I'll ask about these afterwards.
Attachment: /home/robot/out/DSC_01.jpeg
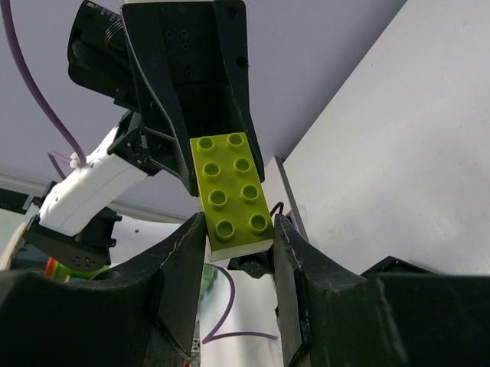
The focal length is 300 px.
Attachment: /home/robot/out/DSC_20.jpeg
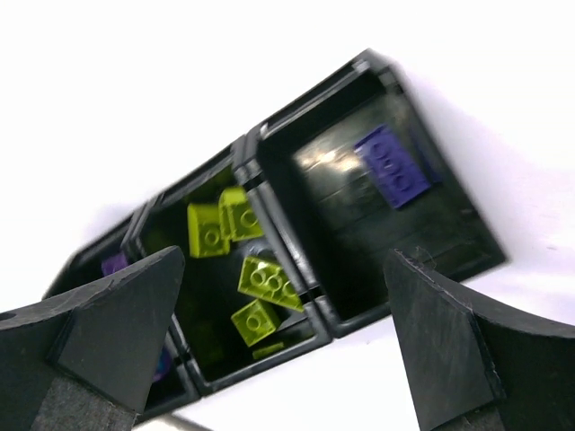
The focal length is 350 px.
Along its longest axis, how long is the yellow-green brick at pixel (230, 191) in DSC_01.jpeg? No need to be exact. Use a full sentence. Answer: The object referred to as the yellow-green brick at pixel (230, 191) in DSC_01.jpeg is roughly 66 millimeters long.
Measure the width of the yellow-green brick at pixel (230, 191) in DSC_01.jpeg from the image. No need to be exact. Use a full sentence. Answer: The yellow-green brick at pixel (230, 191) in DSC_01.jpeg is roughly 31 millimeters across.
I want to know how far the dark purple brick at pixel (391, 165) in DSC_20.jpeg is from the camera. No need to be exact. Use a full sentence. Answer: The dark purple brick at pixel (391, 165) in DSC_20.jpeg sits 287 millimeters from the camera.
